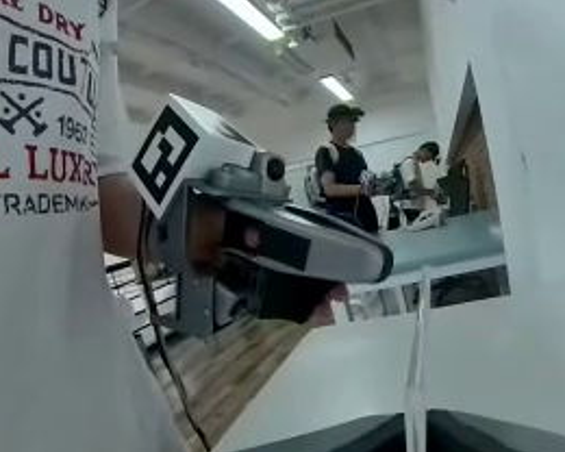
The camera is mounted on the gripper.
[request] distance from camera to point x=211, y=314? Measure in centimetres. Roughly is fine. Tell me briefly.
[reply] The depth of point x=211, y=314 is 25 cm.
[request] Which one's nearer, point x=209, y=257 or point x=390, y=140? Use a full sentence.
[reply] Of point x=209, y=257 and point x=390, y=140, the lower depth value goes to point x=209, y=257.
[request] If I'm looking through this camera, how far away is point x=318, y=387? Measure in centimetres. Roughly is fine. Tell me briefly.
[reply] The camera depth at point x=318, y=387 is 37 cm.
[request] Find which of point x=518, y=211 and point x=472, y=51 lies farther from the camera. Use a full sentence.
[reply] Of point x=518, y=211 and point x=472, y=51, the camera is farther from point x=472, y=51.
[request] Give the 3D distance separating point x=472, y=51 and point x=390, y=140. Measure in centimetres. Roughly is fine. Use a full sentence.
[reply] The segment joining point x=472, y=51 and point x=390, y=140 has a length of 390 cm.
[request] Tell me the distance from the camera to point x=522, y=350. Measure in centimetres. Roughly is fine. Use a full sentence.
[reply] From the viewpoint of this photo, point x=522, y=350 is 27 cm away.
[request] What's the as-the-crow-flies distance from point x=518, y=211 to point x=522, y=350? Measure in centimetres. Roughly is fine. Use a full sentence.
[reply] The segment joining point x=518, y=211 and point x=522, y=350 has a length of 33 cm.
